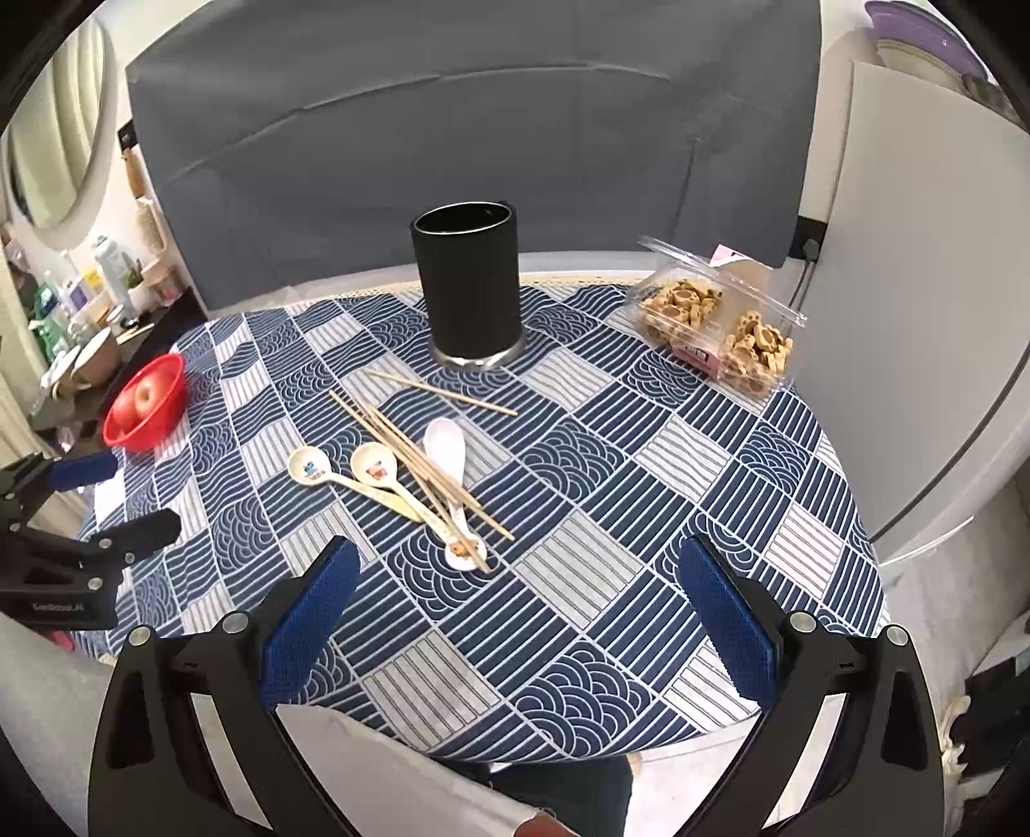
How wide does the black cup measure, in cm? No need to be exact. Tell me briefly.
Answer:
Just about 10 centimetres.
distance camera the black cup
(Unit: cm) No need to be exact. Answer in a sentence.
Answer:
The black cup sits about 33 centimetres away.
